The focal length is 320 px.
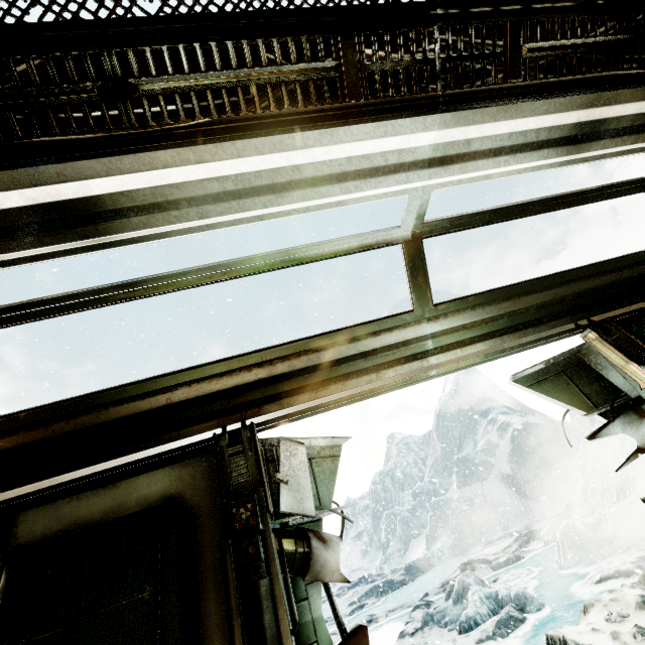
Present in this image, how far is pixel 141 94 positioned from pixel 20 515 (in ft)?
9.24

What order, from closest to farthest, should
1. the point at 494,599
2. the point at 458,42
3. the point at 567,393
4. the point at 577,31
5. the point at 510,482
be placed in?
the point at 458,42, the point at 577,31, the point at 567,393, the point at 494,599, the point at 510,482

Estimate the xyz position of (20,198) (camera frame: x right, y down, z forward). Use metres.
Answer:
(-1.58, -0.65, 1.69)

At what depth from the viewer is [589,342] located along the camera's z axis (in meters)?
3.09

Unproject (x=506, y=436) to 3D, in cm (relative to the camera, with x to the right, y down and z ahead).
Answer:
(2782, 1730, 4878)

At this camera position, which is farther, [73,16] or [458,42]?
[458,42]

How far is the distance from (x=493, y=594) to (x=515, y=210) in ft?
45.5

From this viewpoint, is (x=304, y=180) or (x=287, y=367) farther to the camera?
(x=287, y=367)

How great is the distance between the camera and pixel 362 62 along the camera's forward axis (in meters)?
1.86

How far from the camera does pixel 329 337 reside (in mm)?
2672

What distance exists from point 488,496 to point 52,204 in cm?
5038

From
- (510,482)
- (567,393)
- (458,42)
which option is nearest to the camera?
(458,42)

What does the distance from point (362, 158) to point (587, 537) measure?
1822cm

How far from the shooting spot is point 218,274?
8.00 feet

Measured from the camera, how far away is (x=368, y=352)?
2760 millimetres

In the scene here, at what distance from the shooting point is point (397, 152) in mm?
2152

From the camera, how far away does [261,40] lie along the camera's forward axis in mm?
1710

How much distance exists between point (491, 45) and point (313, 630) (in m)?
4.08

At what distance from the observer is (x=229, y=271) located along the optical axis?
2.45 meters

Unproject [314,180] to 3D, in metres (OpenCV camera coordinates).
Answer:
(-0.05, -0.93, 2.12)

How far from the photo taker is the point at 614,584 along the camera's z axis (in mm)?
9547

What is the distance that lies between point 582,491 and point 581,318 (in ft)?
82.3

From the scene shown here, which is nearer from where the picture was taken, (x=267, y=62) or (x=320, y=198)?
(x=267, y=62)
